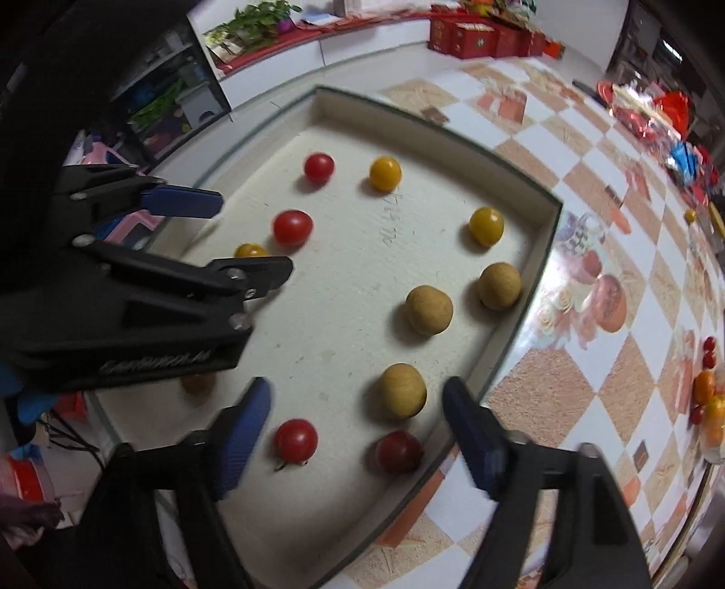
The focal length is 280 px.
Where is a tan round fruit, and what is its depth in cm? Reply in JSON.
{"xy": [429, 307], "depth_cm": 13.1}
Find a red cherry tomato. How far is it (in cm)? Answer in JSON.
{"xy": [290, 225], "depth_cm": 15.1}
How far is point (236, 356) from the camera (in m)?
0.088
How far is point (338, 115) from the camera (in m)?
0.192
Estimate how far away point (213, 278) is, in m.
0.088
